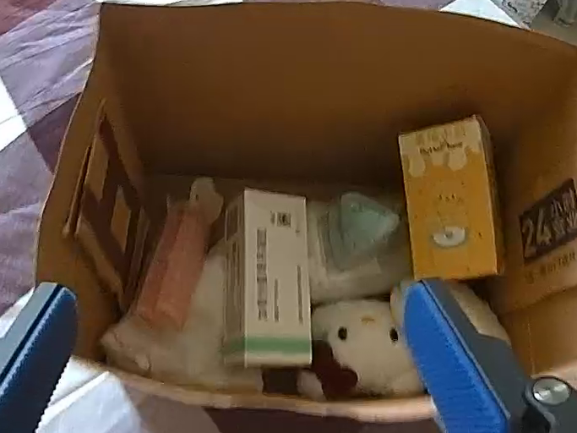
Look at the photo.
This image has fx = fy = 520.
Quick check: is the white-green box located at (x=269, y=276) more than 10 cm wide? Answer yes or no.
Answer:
No.
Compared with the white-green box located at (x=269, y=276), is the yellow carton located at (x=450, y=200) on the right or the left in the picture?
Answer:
Right.
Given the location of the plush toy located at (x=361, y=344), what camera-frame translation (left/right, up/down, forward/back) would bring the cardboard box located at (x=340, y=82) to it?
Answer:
Right 1.5 cm, then down 13.3 cm, then forward 0.6 cm.
